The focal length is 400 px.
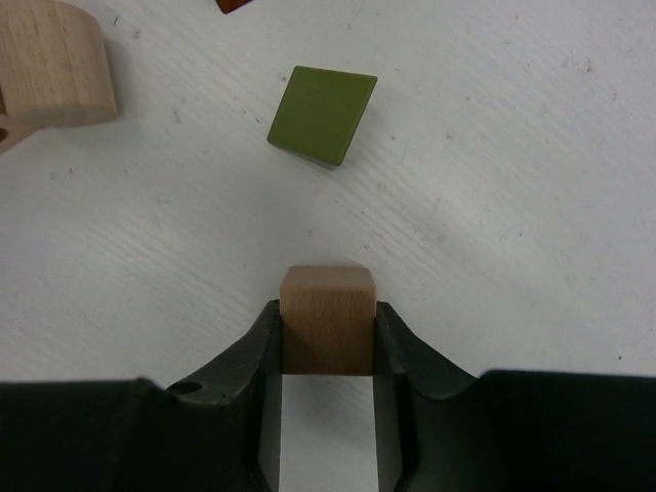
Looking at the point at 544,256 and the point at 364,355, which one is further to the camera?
the point at 544,256

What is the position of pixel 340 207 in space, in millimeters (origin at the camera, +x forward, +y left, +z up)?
(148, -2, 16)

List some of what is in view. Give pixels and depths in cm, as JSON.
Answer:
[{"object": "olive-green block", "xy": [322, 115], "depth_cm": 12.9}, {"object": "tan cylinder", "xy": [56, 62], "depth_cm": 11.7}, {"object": "tan cube", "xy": [328, 318], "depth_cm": 12.8}]

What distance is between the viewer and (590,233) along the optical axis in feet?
0.51

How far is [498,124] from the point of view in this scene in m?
0.15

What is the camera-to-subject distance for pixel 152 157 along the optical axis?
14.1 cm

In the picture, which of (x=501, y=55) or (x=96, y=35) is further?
(x=501, y=55)

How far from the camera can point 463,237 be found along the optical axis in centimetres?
15.3

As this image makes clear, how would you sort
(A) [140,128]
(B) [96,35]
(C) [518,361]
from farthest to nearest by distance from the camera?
(C) [518,361]
(A) [140,128]
(B) [96,35]

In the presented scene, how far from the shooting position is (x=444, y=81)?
143 mm

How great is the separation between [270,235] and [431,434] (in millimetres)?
99

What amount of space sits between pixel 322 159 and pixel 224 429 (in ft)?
0.29

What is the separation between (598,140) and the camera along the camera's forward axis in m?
0.15

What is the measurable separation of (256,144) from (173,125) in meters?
0.03

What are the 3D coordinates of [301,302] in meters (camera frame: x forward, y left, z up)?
(0.127, 0.011, -0.016)

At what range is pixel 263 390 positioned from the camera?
0.307 feet

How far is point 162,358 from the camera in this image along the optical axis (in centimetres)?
15.2

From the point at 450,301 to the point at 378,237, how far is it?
0.126 ft
